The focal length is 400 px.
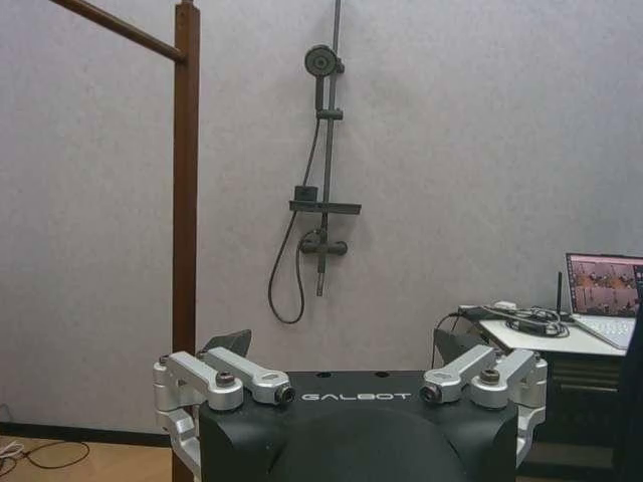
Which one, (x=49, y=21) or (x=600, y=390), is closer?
(x=600, y=390)

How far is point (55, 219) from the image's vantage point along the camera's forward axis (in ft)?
5.495

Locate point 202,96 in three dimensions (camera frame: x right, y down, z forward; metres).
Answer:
(-0.479, -0.595, 1.566)

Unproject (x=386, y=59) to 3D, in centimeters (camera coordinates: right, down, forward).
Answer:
(24.8, -73.6, 155.2)

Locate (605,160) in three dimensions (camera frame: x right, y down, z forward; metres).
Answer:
(1.117, -0.342, 1.555)

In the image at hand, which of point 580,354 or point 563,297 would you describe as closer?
point 580,354

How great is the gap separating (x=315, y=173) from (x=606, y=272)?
1.133 m

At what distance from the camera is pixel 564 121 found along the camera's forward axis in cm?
154.7

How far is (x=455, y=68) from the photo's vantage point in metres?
1.545

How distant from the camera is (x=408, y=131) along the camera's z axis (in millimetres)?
1575

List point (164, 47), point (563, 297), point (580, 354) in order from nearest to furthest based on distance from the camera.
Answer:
point (164, 47)
point (580, 354)
point (563, 297)

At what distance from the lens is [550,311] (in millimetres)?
1397

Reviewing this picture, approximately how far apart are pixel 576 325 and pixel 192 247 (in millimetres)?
1276

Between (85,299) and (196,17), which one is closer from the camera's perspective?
(196,17)

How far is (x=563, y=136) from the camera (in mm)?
1552

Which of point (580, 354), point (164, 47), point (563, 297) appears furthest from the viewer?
point (563, 297)

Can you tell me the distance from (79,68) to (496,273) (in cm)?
190.2

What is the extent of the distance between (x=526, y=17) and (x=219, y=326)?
1740mm

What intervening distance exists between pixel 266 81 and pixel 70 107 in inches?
32.47

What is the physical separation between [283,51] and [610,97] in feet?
4.235

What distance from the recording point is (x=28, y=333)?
1729 mm

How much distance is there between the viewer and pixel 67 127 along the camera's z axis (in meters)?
1.634

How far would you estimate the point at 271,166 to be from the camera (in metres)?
1.609
